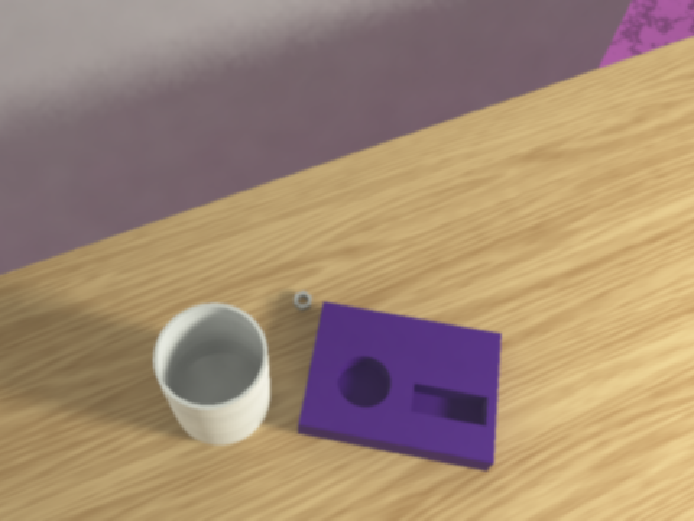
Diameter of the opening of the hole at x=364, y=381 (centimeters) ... 2.8
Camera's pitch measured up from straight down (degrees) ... 31
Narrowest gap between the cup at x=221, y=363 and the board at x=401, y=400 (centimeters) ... 1.8
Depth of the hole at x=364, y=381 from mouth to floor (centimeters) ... 1.2
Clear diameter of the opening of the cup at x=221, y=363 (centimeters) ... 4.9
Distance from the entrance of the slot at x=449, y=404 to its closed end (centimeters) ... 1.2
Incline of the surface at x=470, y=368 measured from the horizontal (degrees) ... 0
